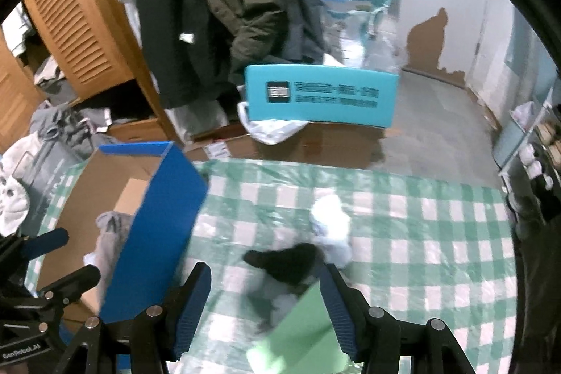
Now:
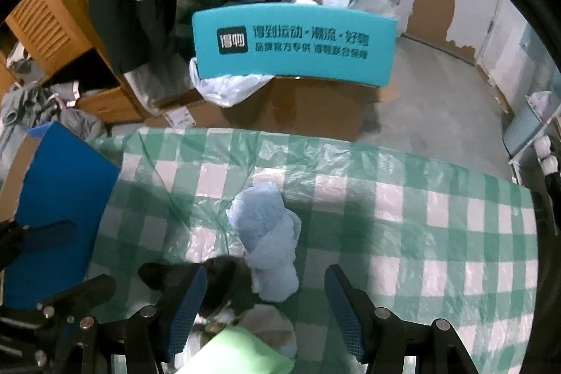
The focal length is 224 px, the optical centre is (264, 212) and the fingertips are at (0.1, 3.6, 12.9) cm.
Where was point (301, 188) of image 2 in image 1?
[345, 201]
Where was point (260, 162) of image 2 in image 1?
[318, 184]
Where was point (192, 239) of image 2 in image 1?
[277, 235]
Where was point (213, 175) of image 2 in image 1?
[287, 193]
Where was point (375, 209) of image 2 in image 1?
[391, 214]
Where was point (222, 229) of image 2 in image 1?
[299, 228]
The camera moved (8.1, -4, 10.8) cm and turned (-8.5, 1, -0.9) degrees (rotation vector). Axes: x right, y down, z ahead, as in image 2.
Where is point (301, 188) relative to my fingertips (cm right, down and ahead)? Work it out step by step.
Match in image 1: (345, 201)
Lens distortion: too large to triangulate
Depth by eye ≈ 20.5 cm
Right of the camera = (x - centre x) · depth / focal length = (301 - 264) · 20.5 / 224 = 3.4 cm
Down from the camera = (y - centre y) · depth / focal length = (188 - 212) · 20.5 / 224 = -2.2 cm
From the fingertips = (right, down, depth) - fingertips = (3.4, -2.2, 20.5) - (0.1, 3.6, 12.9) = (3.3, -5.8, 7.6) cm
Between the fingers? no
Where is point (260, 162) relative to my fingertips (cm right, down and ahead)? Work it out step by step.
Match in image 1: (318, 184)
Lens distortion: small
Corrected for the turn = (318, 184) rotated by (8.5, -1, 0.9) degrees = (316, 150)
Shift in x = 316 - 260 = 56 px
Pixels from centre = 316 - 264 = 52 px
Depth = (focal length · move right - pixels from centre · move ahead) / shift = (224 · 8.1 - 52 · 10.8) / 56 = (1814.4 - 561.6) / 56 = 1252.8 / 56 = 22.4 cm
Right of the camera = (x - centre x) · depth / focal length = (260 - 264) · 22.4 / 224 = -0.4 cm
Down from the camera = (y - centre y) · depth / focal length = (162 - 212) · 22.4 / 224 = -5.0 cm
From the fingertips = (right, down, depth) - fingertips = (-0.4, -5.0, 22.4) - (0.1, 3.6, 12.9) = (-0.5, -8.6, 9.5) cm
Between the fingers? no
